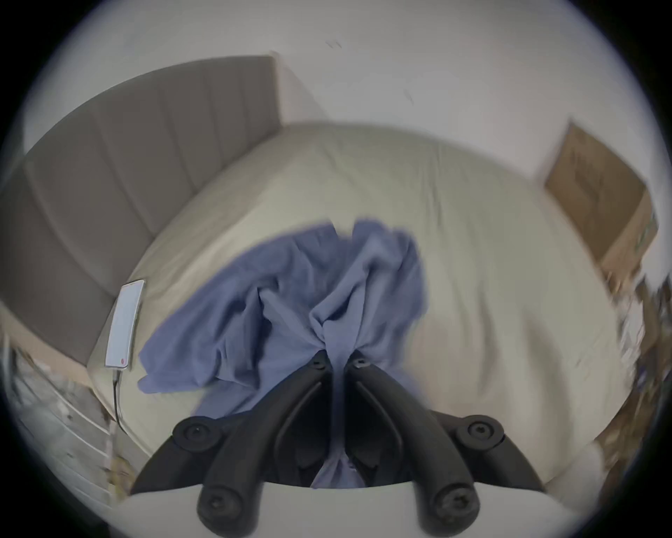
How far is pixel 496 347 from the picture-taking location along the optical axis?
8.00 inches

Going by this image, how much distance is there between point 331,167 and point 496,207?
1.479ft

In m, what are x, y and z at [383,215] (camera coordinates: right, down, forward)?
(0.084, -0.097, 0.343)

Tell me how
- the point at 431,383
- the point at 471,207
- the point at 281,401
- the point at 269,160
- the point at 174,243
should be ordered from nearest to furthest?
1. the point at 281,401
2. the point at 431,383
3. the point at 174,243
4. the point at 471,207
5. the point at 269,160

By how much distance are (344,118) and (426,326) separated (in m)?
0.940

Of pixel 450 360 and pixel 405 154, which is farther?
pixel 405 154

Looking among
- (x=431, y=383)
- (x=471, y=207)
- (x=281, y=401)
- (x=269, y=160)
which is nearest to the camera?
(x=281, y=401)

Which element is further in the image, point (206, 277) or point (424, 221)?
point (424, 221)

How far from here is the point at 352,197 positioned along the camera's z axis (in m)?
0.374

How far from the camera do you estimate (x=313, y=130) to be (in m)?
0.689

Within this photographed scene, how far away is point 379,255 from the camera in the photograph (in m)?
0.236

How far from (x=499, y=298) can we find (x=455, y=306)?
0.318ft

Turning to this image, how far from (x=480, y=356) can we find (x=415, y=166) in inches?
19.52

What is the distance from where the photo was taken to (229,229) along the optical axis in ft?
1.053

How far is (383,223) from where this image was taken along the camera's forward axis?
0.330m

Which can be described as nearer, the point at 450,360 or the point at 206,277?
the point at 450,360

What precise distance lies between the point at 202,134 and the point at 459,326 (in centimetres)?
65.5

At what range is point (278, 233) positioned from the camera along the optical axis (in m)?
0.313

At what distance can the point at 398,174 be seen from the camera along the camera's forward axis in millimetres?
444

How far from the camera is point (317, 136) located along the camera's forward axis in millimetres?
632

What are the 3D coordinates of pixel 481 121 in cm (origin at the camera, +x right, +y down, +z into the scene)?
(67.1, -68.5, 58.4)

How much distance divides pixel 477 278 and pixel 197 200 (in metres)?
0.603

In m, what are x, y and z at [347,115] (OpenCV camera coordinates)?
(0.051, -0.713, 0.738)
